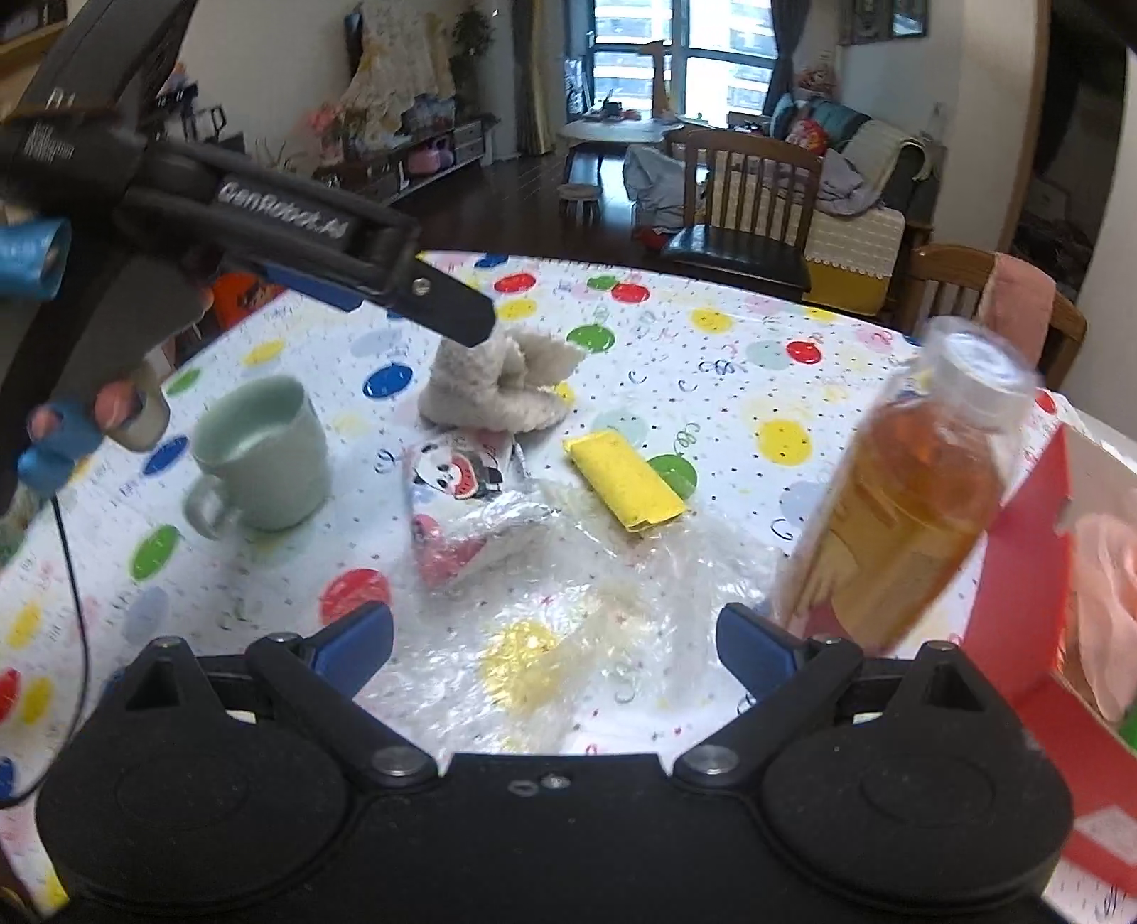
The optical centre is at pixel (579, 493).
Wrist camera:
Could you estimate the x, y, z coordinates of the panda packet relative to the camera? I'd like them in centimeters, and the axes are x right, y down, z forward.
(-5.2, 1.4, 27.9)
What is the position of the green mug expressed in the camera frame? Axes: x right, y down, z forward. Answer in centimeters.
(-16.7, -1.7, 26.5)
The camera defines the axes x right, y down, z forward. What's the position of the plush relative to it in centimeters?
(-3.6, -5.3, 29.8)
